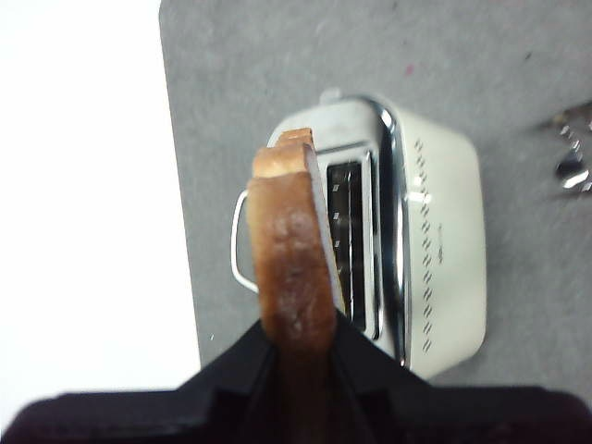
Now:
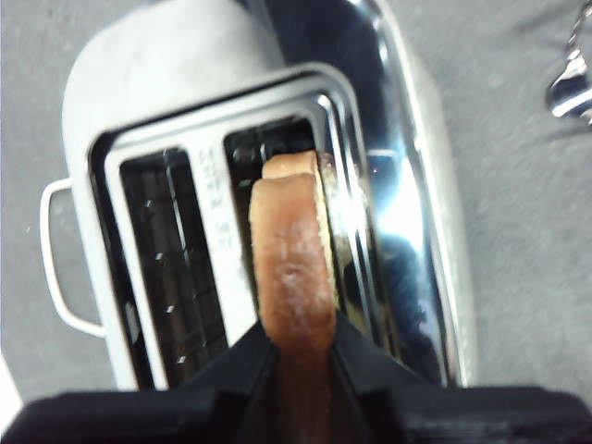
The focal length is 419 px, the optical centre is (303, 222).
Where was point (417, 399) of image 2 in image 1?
on the gripper
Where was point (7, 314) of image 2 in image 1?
[202, 270]
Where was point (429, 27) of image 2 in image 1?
[485, 118]
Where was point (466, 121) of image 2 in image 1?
[501, 180]
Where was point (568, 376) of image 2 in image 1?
[552, 370]
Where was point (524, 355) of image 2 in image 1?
[522, 349]
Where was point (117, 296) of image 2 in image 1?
hidden
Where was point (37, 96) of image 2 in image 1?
[250, 138]
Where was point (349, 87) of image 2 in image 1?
[378, 149]
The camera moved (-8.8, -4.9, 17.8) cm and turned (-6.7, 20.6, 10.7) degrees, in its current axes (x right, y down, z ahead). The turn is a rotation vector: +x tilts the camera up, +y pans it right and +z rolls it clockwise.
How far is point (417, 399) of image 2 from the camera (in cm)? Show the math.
Match in image 1: it moves with the camera, so can't triangulate
Depth by eye ≈ 5.6 cm
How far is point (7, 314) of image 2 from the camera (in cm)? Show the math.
Match in image 1: (202, 270)
Lens distortion: small
Without the rotation = (202, 270) rotated by (6.7, -20.6, -10.7) degrees = (30, 261)
Disparity in y = 261 - 314 = -53 px
Pixels from centre = 261 - 222 = 39 px
Depth = (focal length · move down - pixels from centre · move ahead) / disparity = (419 · (-4.9) - 39 · 17.8) / (-53) = (-2053.1 - 694.2) / (-53) = -2747.3 / (-53) = 51.8 cm
